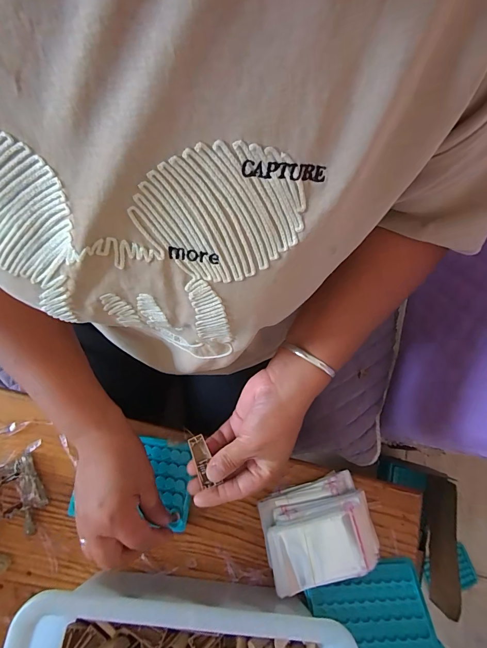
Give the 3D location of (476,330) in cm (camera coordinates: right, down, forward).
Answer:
(27.7, 0.8, 40.2)

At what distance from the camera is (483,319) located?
397 mm

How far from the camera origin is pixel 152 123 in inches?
5.63

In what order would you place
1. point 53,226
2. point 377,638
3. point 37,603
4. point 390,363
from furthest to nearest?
point 390,363 → point 377,638 → point 37,603 → point 53,226

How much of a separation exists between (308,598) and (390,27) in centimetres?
47.3

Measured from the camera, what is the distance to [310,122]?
0.470ft

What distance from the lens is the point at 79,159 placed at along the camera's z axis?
0.518 ft

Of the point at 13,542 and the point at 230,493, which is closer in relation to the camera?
the point at 230,493

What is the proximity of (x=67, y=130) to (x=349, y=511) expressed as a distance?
411 millimetres

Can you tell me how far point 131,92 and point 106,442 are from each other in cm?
28.7

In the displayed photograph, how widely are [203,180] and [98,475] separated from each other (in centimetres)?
27.7

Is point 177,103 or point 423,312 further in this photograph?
point 423,312

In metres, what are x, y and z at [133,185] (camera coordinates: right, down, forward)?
(-0.054, -0.068, 0.167)

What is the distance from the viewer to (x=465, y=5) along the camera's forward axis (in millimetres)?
116

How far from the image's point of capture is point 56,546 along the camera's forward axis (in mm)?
385

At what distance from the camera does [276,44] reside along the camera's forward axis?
0.410 ft

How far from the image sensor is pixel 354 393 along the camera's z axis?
0.551 meters

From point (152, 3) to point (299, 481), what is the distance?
1.427ft

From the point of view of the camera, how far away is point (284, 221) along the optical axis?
177 mm

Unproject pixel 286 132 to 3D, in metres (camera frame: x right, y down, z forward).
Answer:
(0.019, -0.083, 0.146)

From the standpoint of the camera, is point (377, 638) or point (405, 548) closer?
point (377, 638)

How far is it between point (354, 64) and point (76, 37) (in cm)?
10.4

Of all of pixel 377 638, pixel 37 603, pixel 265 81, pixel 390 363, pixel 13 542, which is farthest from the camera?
pixel 390 363
